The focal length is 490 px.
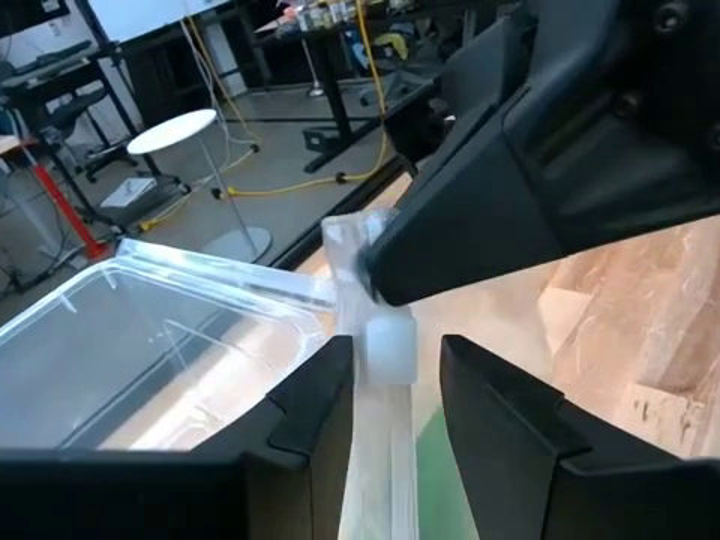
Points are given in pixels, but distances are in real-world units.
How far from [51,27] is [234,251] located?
254.5 centimetres

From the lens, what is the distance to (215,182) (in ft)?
12.311

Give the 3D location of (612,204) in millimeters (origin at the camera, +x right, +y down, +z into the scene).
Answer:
(50, -13, 98)

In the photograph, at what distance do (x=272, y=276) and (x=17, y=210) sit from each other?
13.338 ft

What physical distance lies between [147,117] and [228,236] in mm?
1947

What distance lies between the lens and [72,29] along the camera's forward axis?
362.3 centimetres

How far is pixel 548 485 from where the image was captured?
5.9 centimetres

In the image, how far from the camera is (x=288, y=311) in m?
0.271

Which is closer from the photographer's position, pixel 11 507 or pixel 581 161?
pixel 11 507

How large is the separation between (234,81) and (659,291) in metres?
5.337

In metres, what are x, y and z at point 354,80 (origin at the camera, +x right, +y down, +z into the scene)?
(-0.050, -1.599, 4.101)

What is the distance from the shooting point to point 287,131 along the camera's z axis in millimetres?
4241

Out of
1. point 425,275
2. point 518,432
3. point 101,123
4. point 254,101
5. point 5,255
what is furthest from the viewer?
point 254,101

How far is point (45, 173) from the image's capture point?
3081mm

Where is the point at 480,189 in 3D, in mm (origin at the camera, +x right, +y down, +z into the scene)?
(22, -15, 92)

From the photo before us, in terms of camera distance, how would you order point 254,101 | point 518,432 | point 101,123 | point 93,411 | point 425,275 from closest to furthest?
1. point 518,432
2. point 425,275
3. point 93,411
4. point 101,123
5. point 254,101

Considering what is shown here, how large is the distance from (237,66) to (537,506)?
17.776 ft

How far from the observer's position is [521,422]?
66mm

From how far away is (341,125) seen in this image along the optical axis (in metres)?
3.529

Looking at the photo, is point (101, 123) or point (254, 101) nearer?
point (101, 123)

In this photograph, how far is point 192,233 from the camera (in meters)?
3.127

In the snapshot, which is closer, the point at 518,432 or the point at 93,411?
the point at 518,432

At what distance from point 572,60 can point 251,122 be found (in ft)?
16.317
